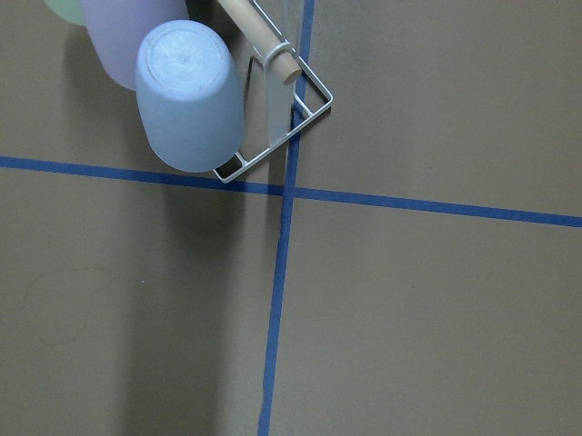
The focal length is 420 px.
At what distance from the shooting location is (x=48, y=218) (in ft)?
1.28

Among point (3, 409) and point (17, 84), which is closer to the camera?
point (3, 409)

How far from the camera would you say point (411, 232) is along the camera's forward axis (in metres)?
0.40

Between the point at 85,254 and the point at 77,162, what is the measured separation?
88 mm

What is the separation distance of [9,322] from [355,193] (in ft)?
1.12

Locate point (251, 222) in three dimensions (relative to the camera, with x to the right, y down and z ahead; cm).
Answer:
(-3.8, 0.6, 39.6)

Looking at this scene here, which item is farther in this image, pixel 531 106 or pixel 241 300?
pixel 531 106

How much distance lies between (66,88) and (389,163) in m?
0.32

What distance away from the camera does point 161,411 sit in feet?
1.24

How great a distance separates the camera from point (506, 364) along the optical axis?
393 millimetres

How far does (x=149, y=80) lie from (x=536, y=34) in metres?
0.39

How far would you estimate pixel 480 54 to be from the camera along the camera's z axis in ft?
1.38

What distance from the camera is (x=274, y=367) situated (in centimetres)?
38.5

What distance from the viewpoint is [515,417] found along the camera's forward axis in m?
0.39

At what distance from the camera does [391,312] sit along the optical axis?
39.3cm

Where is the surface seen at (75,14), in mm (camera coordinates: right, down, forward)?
(-172, -161, 333)

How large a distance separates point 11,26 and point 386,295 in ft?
1.46

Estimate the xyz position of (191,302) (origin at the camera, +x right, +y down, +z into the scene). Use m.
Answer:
(-0.092, 0.080, 0.388)

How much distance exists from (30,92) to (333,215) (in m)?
0.31

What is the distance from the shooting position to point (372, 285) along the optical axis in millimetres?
395

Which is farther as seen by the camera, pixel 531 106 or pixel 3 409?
pixel 531 106
